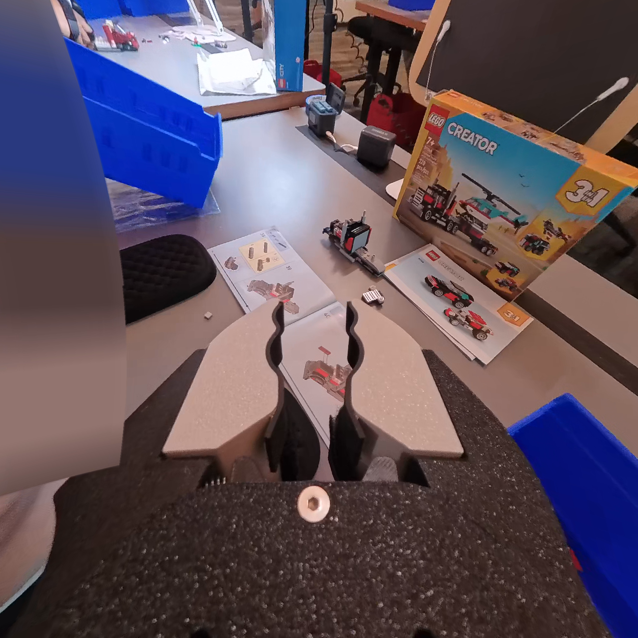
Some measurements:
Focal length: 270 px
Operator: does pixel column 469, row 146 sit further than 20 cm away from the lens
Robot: yes
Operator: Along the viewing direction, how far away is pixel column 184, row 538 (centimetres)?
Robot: 4.5 cm
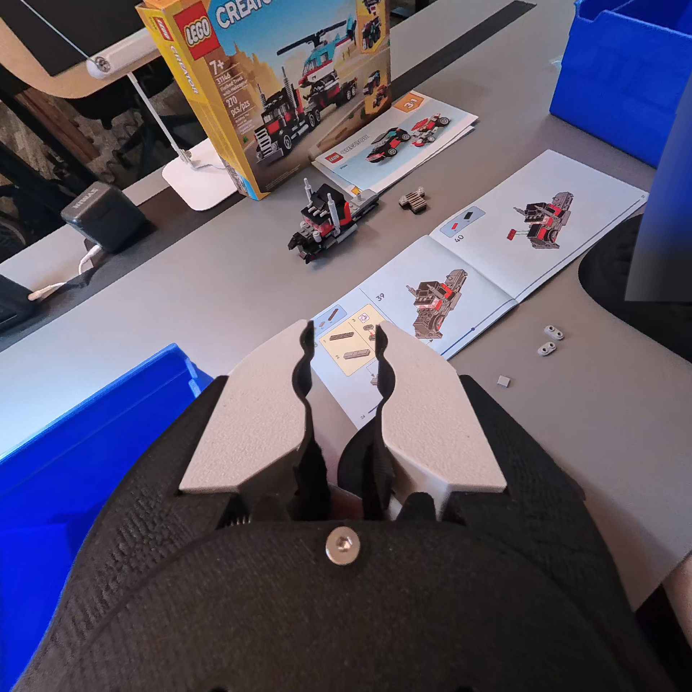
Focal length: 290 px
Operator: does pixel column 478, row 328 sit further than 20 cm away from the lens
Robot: yes
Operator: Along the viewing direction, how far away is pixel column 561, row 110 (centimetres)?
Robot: 36.8 cm
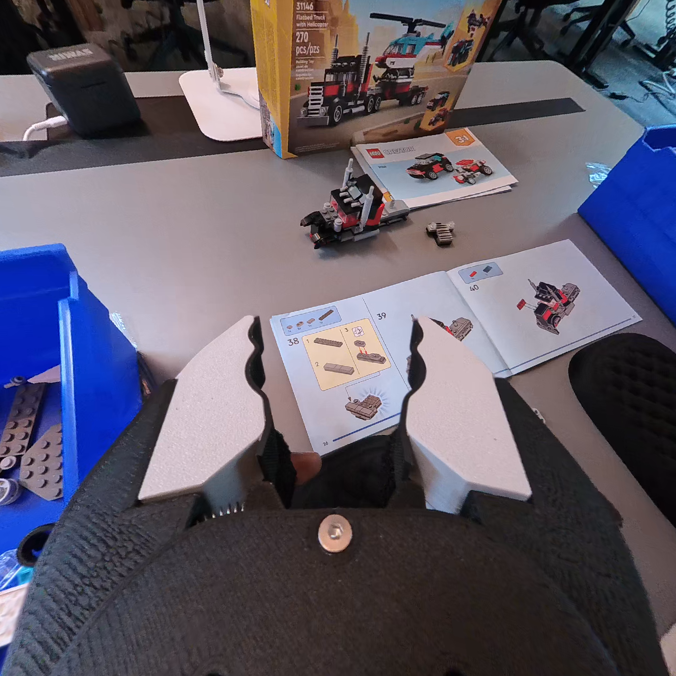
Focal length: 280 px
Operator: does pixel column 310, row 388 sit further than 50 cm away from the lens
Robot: no
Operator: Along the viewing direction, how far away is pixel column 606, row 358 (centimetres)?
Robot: 26.9 cm
